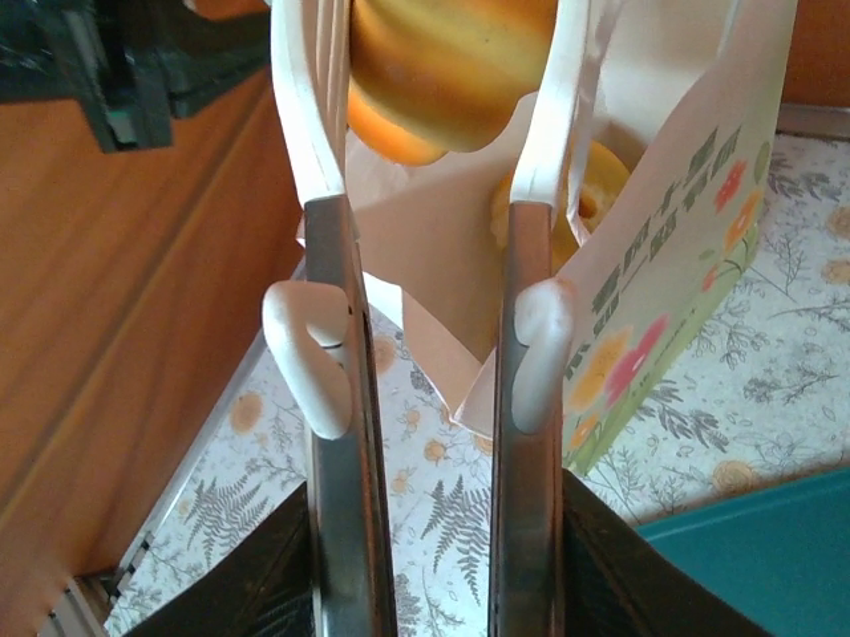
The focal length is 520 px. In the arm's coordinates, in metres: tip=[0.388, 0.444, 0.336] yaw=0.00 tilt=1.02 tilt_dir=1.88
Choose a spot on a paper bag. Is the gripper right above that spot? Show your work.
Paper bag: at (664, 266)
Where the gripper would land: (437, 496)
Offset right in the image ≈ 0.051 m
Offset up in the image ≈ 0.125 m
Image right, in the arm's axes = (cos(yaw), sin(yaw)) = (cos(0.00), sin(0.00)) = (1.000, 0.000)
Image up, in the arm's axes = (-sin(yaw), cos(yaw)) = (0.000, 1.000)
Move = offset right * image right + offset up * image up = 0.051 * (1.000, 0.000) + 0.125 * (0.000, 1.000) = (0.051, 0.125) m
Target = tip + move = (0.388, 0.444) + (0.051, 0.125) = (0.439, 0.569) m
Length of the move = sqrt(0.051^2 + 0.125^2) = 0.135 m
Lined up (within 0.02 m)? 0.135 >= 0.02, so no
